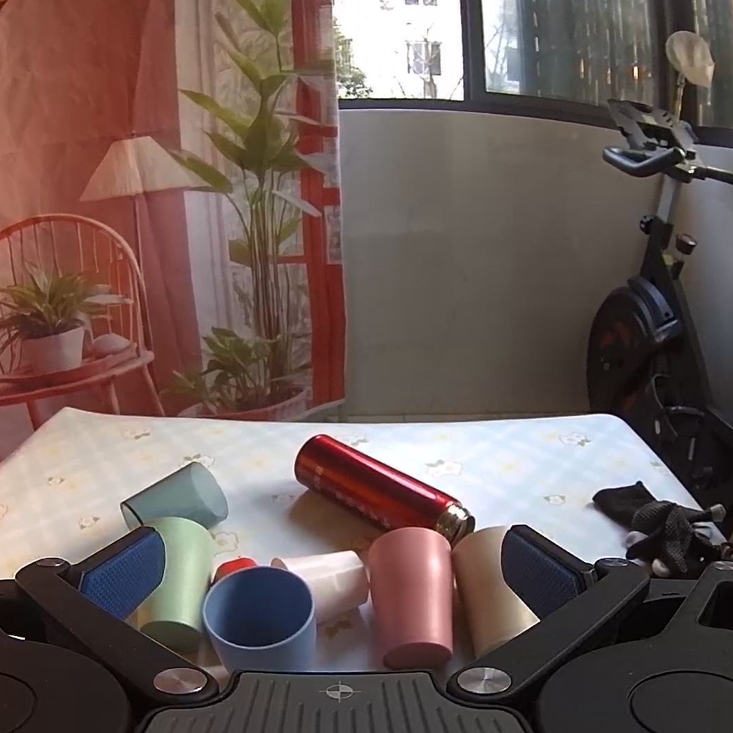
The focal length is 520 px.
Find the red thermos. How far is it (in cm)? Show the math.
Location: (378, 484)
Edge pixels: (370, 522), (396, 469)
Size in pixels = √((396 − 370)² + (522 − 469)²) = 59 px
Physical size ≈ 5.9 cm
Distance = focal length × physical size / size in pixels = 520 × 5.9 / 59 = 52.0 cm
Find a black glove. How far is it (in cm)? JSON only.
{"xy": [662, 523], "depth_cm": 44.2}
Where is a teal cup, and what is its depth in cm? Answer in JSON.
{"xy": [178, 495], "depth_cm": 47.9}
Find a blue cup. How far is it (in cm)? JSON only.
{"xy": [261, 619], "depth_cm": 34.5}
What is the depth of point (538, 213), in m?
1.414
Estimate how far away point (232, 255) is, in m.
1.111
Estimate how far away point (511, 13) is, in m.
1.230
